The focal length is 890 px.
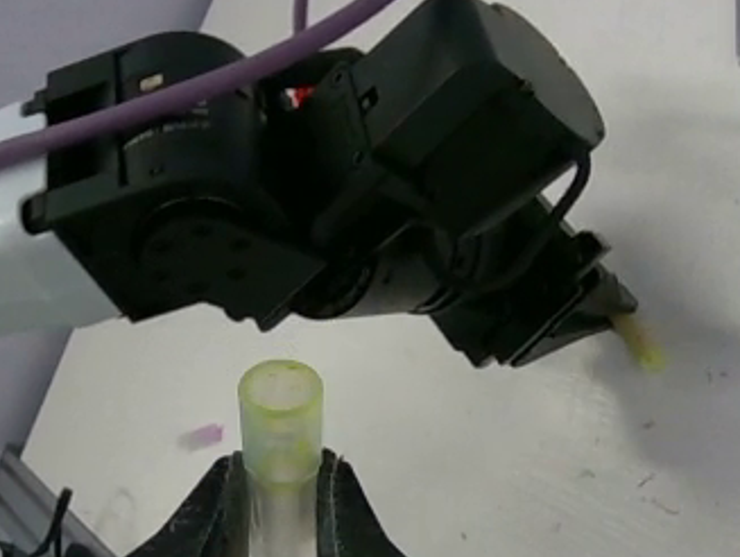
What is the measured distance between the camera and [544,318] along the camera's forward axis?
1.259 feet

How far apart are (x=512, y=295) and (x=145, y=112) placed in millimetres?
187

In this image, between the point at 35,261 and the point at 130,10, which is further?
the point at 130,10

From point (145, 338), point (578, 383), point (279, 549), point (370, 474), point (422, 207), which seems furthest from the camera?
point (145, 338)

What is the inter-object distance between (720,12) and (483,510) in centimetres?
29.2

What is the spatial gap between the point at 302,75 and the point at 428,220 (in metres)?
0.068

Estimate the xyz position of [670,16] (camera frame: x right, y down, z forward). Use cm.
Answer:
(16.5, -14.2, 51.2)

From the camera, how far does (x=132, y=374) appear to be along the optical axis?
30.05 inches

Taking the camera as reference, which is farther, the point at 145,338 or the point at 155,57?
the point at 145,338

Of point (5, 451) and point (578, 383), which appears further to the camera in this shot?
point (5, 451)

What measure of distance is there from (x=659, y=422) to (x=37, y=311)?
0.963 ft

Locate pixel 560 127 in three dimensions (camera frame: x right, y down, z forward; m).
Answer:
(0.055, -0.044, 0.270)

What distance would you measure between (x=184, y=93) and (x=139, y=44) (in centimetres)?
3.4

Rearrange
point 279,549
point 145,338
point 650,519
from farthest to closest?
point 145,338, point 650,519, point 279,549

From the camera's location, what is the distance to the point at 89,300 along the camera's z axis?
0.278 m

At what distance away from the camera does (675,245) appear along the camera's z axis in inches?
18.08

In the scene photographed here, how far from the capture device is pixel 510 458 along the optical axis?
18.80 inches

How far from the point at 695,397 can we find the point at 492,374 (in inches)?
4.66

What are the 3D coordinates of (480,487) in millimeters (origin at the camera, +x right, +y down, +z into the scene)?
(60, 115, 483)

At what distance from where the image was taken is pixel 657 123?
0.494 meters

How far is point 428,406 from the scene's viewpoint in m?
0.529

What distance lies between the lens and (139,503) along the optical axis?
693 mm

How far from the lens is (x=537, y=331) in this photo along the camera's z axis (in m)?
0.386
